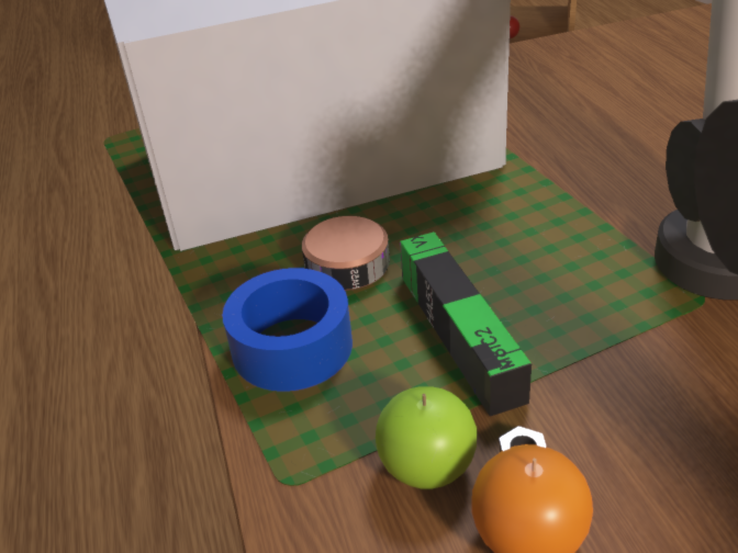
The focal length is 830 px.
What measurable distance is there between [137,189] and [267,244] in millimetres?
210

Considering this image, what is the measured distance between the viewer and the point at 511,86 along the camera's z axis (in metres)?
1.121

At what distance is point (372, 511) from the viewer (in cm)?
60.3

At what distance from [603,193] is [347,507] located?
0.477 meters

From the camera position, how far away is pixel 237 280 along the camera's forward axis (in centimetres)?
82.8

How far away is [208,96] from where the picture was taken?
2.584 feet

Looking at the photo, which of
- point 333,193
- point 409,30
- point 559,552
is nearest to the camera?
point 559,552

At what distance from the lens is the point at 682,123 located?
71.7 cm

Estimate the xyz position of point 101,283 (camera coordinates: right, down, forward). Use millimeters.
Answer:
(-731, 19, 2268)

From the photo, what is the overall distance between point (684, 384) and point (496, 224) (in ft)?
0.887

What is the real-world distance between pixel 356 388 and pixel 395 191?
299 millimetres

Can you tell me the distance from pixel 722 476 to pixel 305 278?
0.374 m

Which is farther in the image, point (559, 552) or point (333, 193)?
point (333, 193)

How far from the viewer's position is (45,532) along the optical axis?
5.388 feet

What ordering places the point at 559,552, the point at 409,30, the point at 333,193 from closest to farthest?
the point at 559,552, the point at 409,30, the point at 333,193

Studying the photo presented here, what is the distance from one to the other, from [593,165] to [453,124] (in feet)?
0.580

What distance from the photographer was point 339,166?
882mm

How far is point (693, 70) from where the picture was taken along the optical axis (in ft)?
3.660

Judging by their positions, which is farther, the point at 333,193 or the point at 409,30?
the point at 333,193

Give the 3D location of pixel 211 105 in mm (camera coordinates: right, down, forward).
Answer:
(-151, -164, 795)

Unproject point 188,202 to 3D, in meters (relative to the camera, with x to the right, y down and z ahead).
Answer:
(-0.184, -0.076, 0.846)

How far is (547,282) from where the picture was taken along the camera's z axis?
78.9 centimetres
